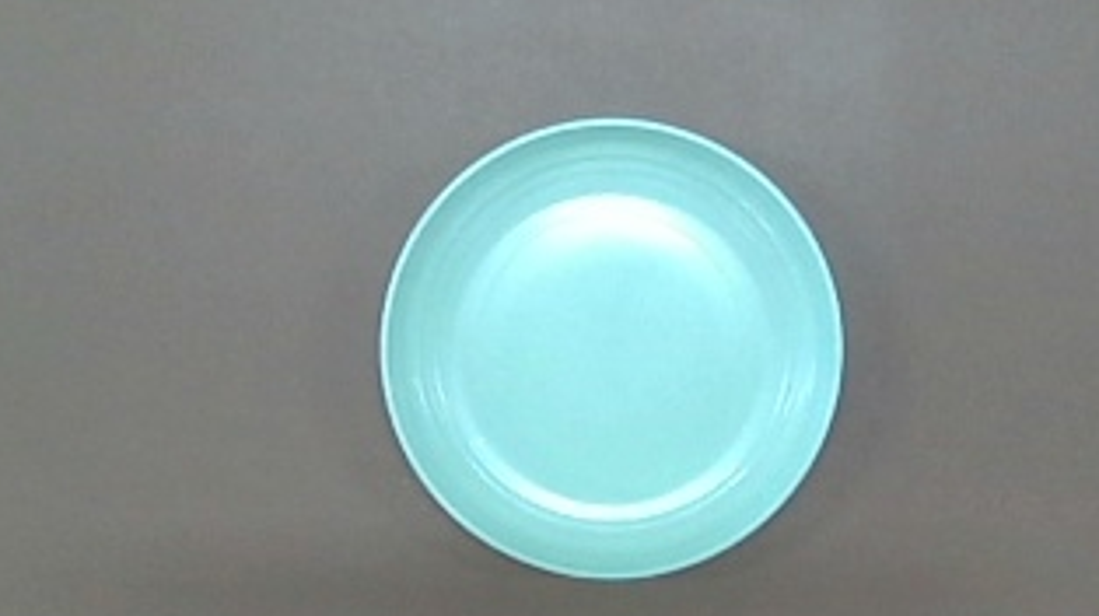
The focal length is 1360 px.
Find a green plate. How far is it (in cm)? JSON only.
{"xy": [610, 330], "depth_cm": 59.8}
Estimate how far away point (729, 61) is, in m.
0.587
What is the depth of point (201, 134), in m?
0.592
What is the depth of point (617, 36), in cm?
58.6
